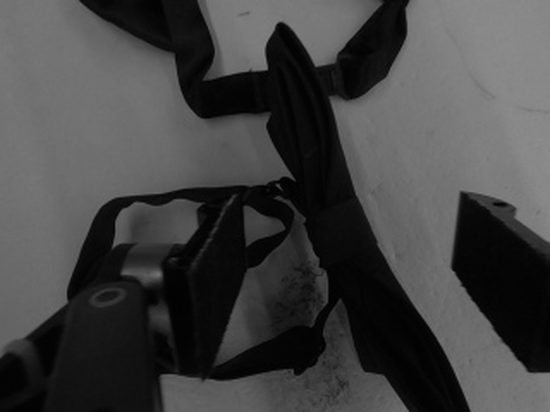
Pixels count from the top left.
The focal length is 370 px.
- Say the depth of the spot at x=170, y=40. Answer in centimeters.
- 13.5 cm
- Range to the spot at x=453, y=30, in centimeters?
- 14.3 cm
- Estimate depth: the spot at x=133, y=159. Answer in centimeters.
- 14.2 cm
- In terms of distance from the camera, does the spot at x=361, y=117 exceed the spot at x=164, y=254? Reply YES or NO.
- YES
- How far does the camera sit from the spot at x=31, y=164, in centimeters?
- 14.3 cm
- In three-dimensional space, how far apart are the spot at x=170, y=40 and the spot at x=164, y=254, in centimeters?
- 9.0 cm
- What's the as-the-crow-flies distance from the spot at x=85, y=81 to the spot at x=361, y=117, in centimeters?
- 10.5 cm
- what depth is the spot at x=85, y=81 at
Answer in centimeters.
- 14.6 cm
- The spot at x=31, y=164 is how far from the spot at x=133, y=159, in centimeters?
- 3.6 cm
